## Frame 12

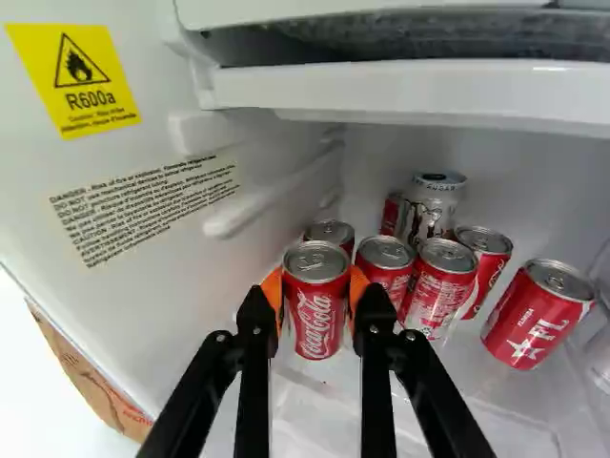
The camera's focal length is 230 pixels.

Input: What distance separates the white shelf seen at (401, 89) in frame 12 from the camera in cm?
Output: 8.3cm
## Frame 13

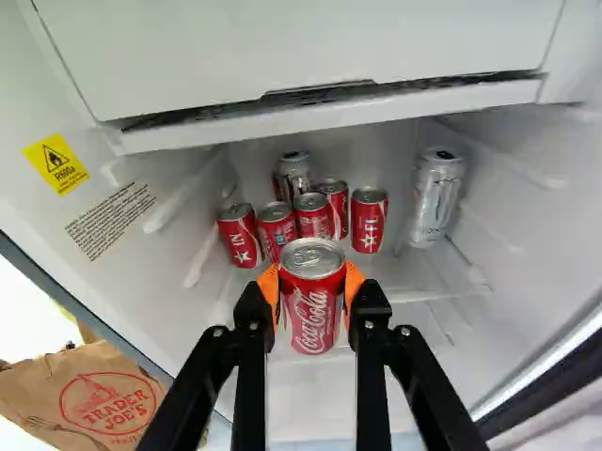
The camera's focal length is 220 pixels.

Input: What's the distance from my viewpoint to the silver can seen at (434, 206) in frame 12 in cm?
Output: 24.4cm
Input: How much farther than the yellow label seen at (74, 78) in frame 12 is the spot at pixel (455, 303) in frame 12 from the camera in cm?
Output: 14.8cm
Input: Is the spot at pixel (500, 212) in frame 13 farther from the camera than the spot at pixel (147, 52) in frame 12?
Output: yes
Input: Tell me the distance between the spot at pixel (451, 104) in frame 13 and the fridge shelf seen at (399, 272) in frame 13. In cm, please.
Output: 42.0cm
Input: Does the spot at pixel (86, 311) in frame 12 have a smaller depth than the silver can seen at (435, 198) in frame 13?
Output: yes
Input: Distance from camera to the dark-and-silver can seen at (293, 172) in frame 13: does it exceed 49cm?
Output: no
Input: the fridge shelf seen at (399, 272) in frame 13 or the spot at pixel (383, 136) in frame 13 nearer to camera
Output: the spot at pixel (383, 136) in frame 13
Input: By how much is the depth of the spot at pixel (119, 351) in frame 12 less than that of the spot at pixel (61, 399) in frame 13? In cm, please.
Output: 31.7cm
